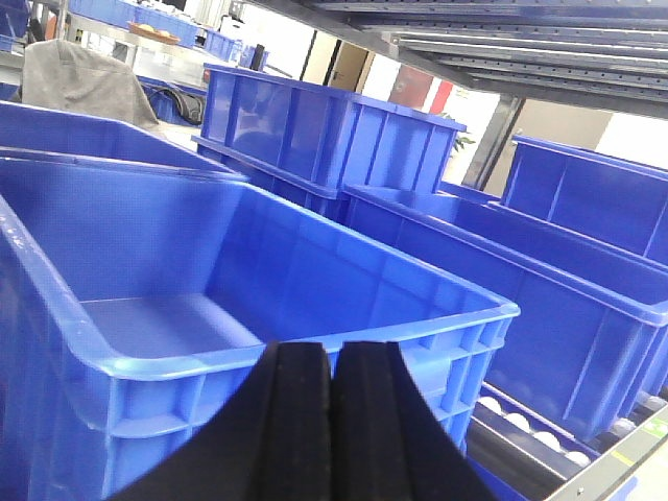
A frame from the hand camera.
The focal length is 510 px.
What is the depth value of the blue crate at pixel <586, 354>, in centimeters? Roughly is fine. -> About 57 cm
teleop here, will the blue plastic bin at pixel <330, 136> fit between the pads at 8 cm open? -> Nope
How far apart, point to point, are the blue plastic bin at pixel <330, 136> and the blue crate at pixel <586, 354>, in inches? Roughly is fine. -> About 19 in
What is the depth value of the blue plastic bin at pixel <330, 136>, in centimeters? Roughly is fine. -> About 82 cm
